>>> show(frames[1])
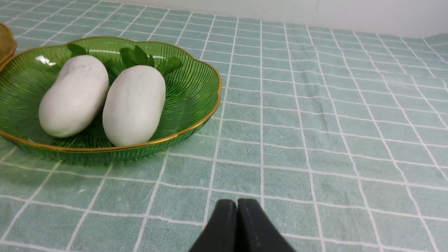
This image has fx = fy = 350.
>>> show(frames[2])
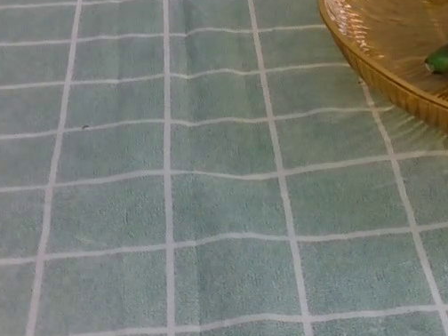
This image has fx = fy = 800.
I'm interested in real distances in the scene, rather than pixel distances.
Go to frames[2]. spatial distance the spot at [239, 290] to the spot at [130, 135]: 10.5 centimeters
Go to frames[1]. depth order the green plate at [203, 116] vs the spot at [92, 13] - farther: The spot at [92, 13]
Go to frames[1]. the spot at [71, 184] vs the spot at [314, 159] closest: The spot at [71, 184]
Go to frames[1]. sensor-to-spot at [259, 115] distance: 43.1 centimeters
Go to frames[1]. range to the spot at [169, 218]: 28.7 centimeters
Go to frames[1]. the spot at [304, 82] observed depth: 52.1 centimeters
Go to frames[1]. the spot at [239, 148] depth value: 37.2 centimeters
